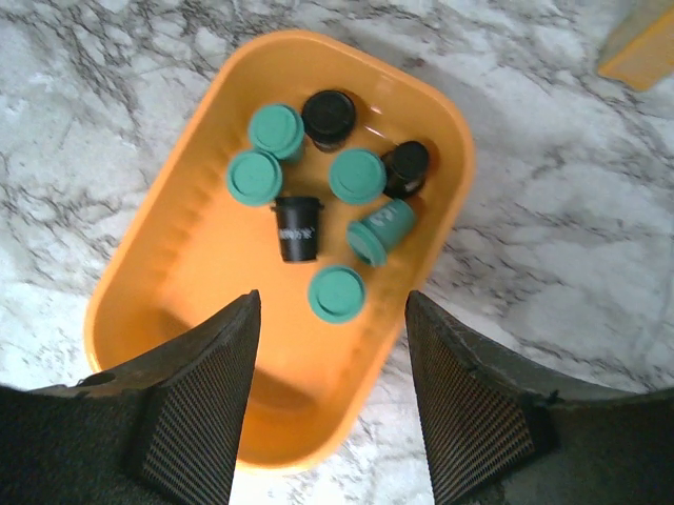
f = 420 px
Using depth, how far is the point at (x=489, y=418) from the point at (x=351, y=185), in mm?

207

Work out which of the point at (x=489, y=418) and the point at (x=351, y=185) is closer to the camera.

point at (x=489, y=418)

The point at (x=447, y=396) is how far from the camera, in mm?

91

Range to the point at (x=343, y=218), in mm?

298

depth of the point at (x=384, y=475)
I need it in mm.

288

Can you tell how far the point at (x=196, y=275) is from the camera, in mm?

297

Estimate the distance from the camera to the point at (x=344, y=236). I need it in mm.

297

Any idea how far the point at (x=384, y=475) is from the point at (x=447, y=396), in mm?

232

